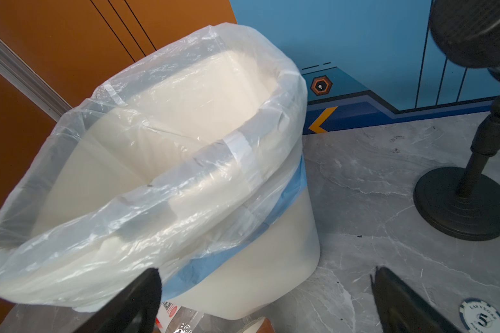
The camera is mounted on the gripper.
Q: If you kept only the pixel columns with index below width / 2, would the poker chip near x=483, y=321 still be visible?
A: no
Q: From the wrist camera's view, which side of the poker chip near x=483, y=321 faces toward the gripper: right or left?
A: left
